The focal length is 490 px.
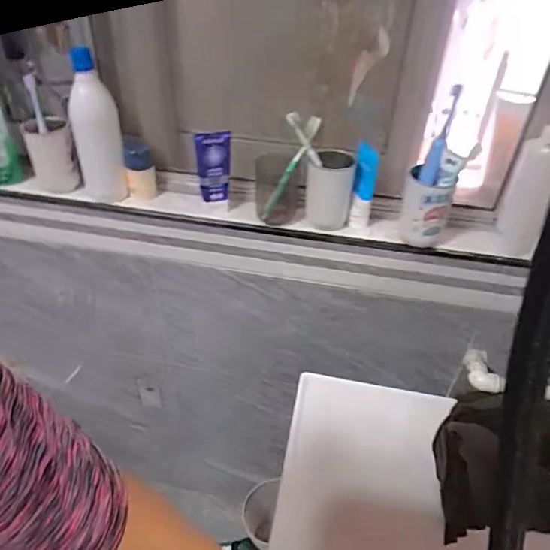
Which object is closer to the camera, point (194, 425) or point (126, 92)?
point (126, 92)

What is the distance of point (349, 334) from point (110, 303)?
52.1cm

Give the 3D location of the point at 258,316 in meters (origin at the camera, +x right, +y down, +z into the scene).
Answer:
(-0.033, 0.085, 0.993)

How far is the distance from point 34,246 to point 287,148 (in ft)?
1.821

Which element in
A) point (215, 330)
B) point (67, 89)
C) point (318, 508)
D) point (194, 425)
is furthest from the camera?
point (194, 425)

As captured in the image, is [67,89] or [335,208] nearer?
[67,89]

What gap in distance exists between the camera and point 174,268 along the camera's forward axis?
96.5 centimetres

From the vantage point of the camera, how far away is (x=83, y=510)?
299 mm

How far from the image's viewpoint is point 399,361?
3.236 feet

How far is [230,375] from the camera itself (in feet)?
3.738

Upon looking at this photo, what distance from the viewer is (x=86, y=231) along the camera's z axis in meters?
0.943

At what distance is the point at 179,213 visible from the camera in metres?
0.899

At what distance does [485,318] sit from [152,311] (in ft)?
2.209

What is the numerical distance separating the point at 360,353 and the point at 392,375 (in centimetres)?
8.6

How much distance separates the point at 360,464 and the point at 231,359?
473mm

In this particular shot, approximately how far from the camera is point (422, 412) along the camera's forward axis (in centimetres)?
73.9

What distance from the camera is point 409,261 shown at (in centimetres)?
85.7

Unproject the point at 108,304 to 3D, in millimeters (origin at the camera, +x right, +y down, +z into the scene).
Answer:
(-367, 65, 1070)

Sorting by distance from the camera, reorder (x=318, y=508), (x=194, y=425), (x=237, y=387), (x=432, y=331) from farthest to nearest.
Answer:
1. (x=194, y=425)
2. (x=237, y=387)
3. (x=432, y=331)
4. (x=318, y=508)

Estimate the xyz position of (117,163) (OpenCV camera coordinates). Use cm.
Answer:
(-27.6, -19.6, 85.1)

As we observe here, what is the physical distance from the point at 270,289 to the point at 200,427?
548 millimetres

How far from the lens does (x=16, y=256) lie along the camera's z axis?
3.354ft
